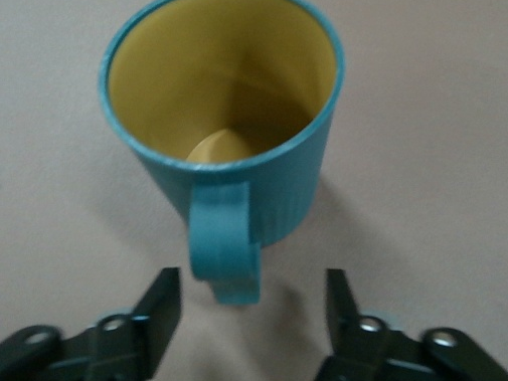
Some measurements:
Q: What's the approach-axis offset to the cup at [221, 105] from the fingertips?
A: About 5.4 centimetres.
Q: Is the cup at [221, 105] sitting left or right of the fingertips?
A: Left.
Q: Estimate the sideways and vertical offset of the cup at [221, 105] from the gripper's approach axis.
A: Left by 1.9 centimetres; up by 8.4 centimetres.
